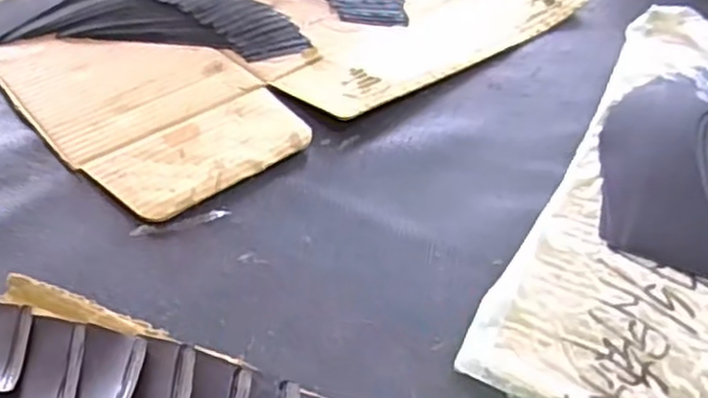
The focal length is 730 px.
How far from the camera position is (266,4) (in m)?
0.579

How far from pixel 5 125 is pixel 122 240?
0.483 ft

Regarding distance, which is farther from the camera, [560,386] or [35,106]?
[35,106]

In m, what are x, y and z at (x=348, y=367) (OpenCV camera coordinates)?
(-0.004, 0.080, 0.351)

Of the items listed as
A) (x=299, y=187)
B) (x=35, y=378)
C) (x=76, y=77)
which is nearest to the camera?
(x=35, y=378)

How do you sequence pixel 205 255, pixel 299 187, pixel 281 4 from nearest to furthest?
pixel 205 255 → pixel 299 187 → pixel 281 4

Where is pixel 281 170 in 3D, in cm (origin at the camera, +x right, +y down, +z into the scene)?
(-4.6, -1.8, 44.9)

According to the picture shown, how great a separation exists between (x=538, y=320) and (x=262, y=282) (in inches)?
5.42

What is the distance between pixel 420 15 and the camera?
580 millimetres

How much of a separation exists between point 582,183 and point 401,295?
135 millimetres

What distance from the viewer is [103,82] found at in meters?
0.502

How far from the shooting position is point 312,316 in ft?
1.218

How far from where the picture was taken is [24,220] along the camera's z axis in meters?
0.403

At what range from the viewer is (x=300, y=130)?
466 mm

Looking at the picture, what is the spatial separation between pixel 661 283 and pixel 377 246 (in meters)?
0.141

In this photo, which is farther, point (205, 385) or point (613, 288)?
point (613, 288)

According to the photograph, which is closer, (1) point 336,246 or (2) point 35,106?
(1) point 336,246

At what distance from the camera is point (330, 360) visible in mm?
353

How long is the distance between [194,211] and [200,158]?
0.042m

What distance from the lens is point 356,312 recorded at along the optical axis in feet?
1.234

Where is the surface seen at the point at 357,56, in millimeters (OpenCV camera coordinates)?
(0, -102, 533)

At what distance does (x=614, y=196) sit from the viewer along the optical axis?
441 millimetres

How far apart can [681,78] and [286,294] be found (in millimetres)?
298
